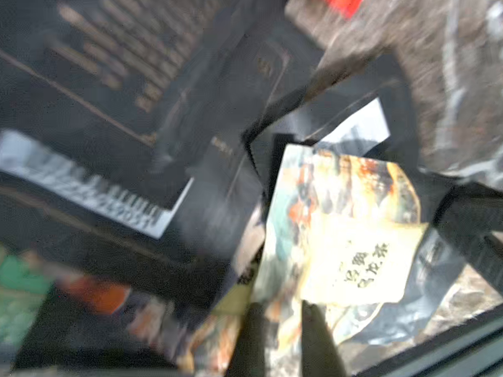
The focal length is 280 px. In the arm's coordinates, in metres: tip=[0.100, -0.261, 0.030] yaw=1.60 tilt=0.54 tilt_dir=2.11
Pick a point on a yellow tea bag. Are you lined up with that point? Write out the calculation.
Yellow tea bag: pixel (348, 245)
Going straight down, the gripper lands at: (291, 317)
Error right in the picture ≈ 0.021 m
Error up in the picture ≈ 0.021 m
Picture right, in the arm's axes = (cos(yaw), sin(yaw)) = (cos(1.60), sin(1.60)) = (-0.029, 1.000)
Picture up, in the arm's axes = (-sin(yaw), cos(yaw)) = (-1.000, -0.029)
Move = error right × picture right + error up × picture up = 0.021 × (-0.029, 1.000) + 0.021 × (-1.000, -0.029) = (-0.022, 0.020) m
Goal = tip + move = (0.100, -0.261) + (-0.022, 0.020) = (0.078, -0.241) m
Distance to move = √((-0.022)² + 0.020²) = 0.030 m
Lined up (within 0.02 m)? 0.030 ≥ 0.02, so no
